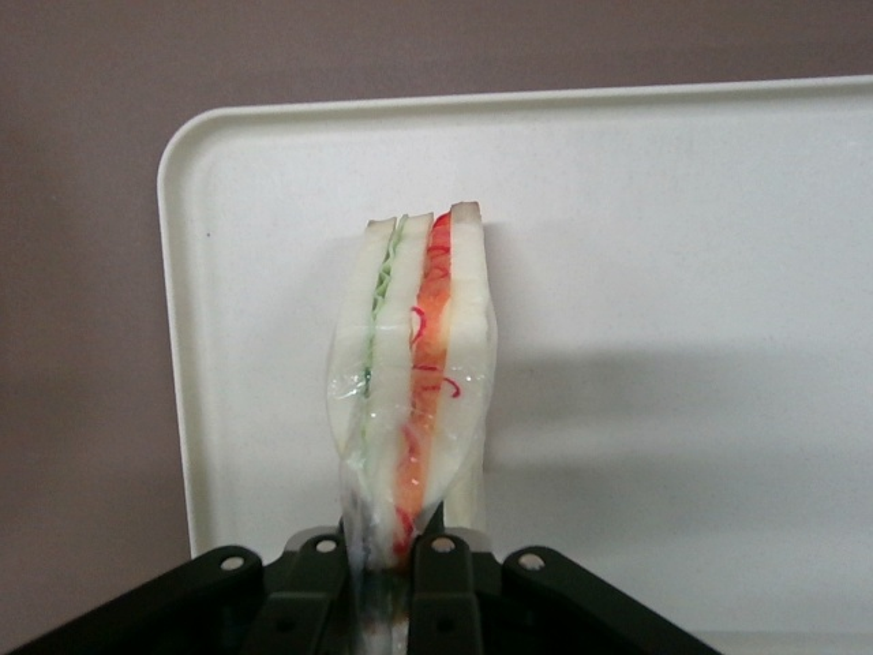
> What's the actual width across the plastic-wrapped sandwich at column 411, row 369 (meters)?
0.047 meters, roughly.
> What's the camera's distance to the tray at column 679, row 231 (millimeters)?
Roughly 232 millimeters.
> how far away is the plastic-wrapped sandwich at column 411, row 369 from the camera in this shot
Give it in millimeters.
It's roughly 153 millimeters from the lens.
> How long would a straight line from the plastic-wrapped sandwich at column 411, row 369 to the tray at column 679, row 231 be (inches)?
I get 5.9 inches.
